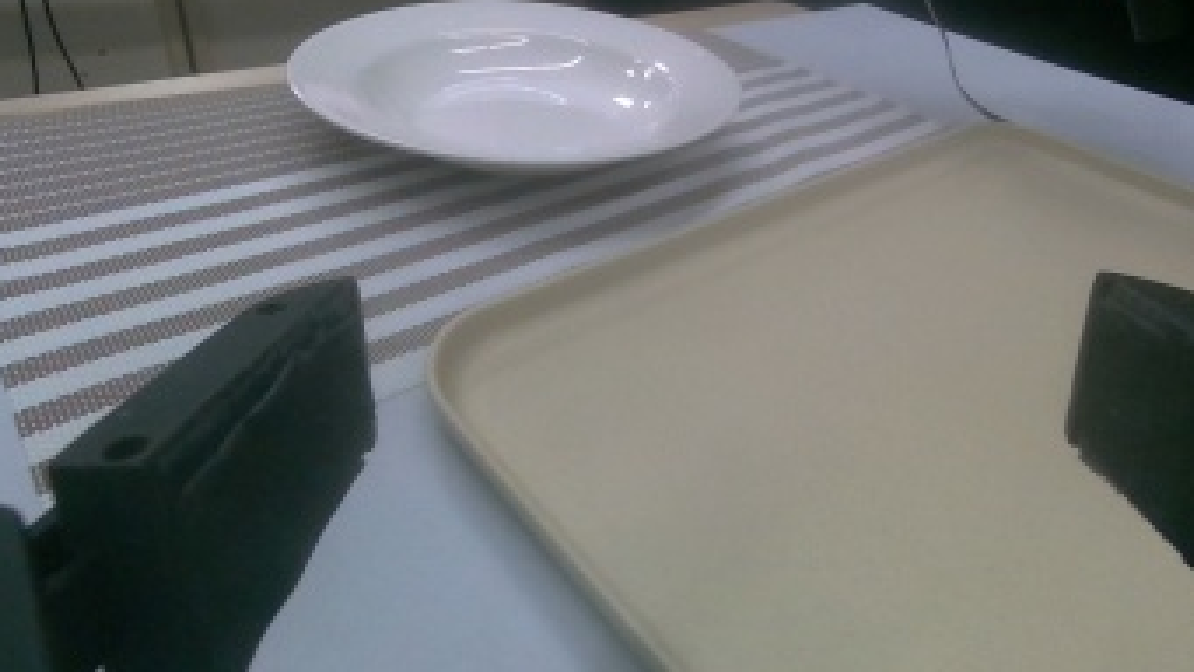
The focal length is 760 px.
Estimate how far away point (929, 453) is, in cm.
22.4
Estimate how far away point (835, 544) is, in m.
0.193
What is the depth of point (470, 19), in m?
0.435
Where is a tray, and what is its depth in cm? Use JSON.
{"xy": [754, 407], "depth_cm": 23.3}
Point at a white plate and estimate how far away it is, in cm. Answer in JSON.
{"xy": [526, 89], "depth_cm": 42.3}
